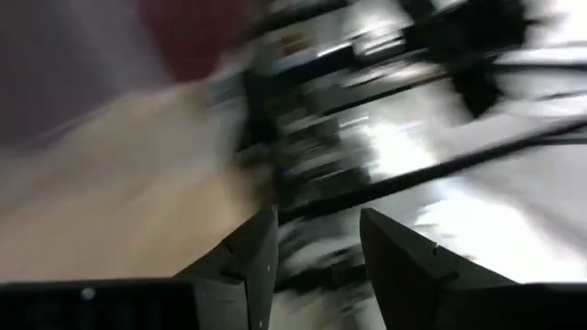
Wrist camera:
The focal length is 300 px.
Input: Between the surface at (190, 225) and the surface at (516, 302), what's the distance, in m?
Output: 0.437 meters
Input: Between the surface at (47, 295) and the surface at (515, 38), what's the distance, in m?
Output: 0.417 meters
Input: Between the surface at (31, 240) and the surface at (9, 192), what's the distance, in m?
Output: 0.037 meters
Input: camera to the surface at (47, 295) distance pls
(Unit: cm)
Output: 3.5 centimeters
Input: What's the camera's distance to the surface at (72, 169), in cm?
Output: 26.7 centimeters
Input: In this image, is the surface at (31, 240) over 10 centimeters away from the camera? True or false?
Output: True
